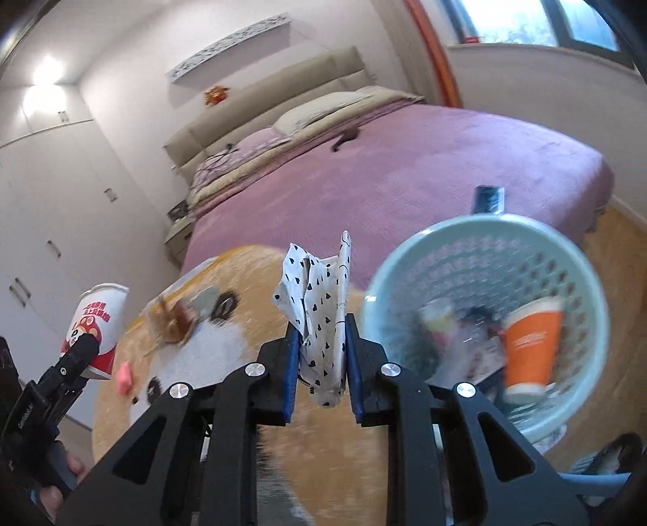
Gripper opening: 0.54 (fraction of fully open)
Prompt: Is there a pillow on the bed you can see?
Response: Yes, there is.

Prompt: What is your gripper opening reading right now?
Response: My gripper opening reads 0.54 of fully open.

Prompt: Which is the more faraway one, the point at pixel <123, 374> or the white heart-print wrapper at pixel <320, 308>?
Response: point at pixel <123, 374>

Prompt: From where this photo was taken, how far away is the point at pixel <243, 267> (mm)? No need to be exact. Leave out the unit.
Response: 364

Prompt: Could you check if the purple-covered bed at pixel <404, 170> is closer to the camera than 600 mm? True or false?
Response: False.

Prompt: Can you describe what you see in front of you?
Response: I see a bedroom where my black gripper holds a crumpled white wrapper with dark markings above a small table, with a light blue basket of rubbish to the right, another gripper holding a red and white cup on the left, and a bed with a purple cover behind.

